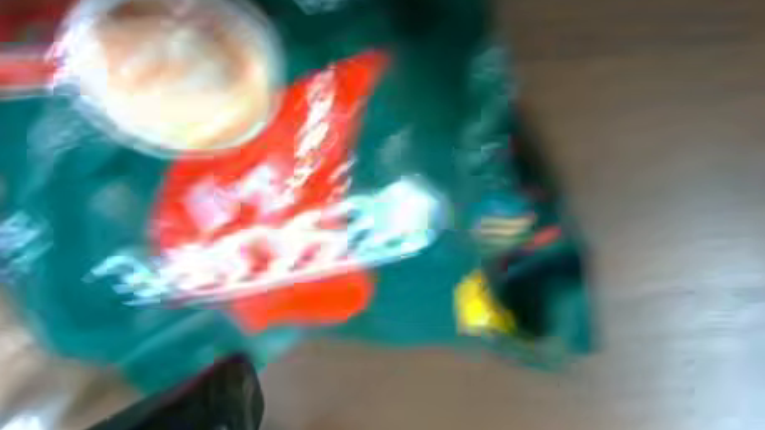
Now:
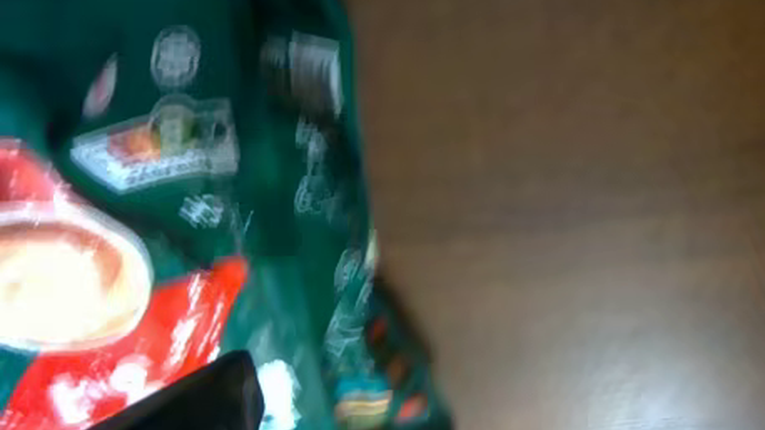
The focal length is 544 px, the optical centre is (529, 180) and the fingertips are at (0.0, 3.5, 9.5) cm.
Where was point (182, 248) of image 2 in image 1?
[318, 33]
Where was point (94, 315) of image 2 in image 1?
[219, 114]
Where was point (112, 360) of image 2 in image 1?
[246, 167]
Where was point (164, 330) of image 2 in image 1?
[296, 134]
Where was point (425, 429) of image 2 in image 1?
[558, 258]
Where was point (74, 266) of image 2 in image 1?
[198, 57]
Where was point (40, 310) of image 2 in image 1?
[169, 108]
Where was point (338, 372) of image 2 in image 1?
[470, 189]
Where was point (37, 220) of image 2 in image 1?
[154, 1]
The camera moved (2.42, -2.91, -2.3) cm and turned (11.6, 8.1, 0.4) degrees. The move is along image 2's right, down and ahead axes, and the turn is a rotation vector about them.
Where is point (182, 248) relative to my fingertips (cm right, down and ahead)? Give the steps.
Same point in image 1: (318, 33)
Lens distortion: small
Without the rotation = (318, 33) rotated by (-11.6, -8.1, -0.4) degrees = (232, 143)
Shift in y = 143 − 248 = -105 px
Pixels from centre = 143 − 180 = -37 px
Depth = (focal length × move down − pixels from centre × move ahead) / shift = (544 × (-2.91) − (-37) × (-2.3)) / (-105) = (-1583.04 − 85.1) / (-105) = -1668.14 / (-105) = 15.9 cm
Right of the camera ≈ -10.3 cm
Down from the camera ≈ 2.0 cm
From the fingertips = (right, down, depth) − fingertips = (-10.3, 2.0, 15.9) − (0.0, 3.5, 9.5) = (-10.3, -1.5, 6.4) cm
Between the fingers? no
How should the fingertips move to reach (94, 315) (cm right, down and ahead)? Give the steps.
Same point in image 1: (219, 114)
Lens distortion: small
Without the rotation = (219, 114) rotated by (-11.6, -8.1, -0.4) degrees = (109, 226)
Shift in y = 226 − 315 = -89 px
Pixels from centre = 226 − 180 = 46 px
Depth = (focal length × move down − pixels from centre × move ahead) / shift = (544 × (-2.91) − 46 × (-2.3)) / (-89) = (-1583.04 − (-105.8)) / (-89) = -1477.24 / (-89) = 16.6 cm
Right of the camera ≈ -13.5 cm
Down from the camera ≈ 4.1 cm
From the fingertips = (right, down, depth) − fingertips = (-13.5, 4.1, 16.6) − (0.0, 3.5, 9.5) = (-13.5, 0.6, 7.1) cm
Between the fingers? no
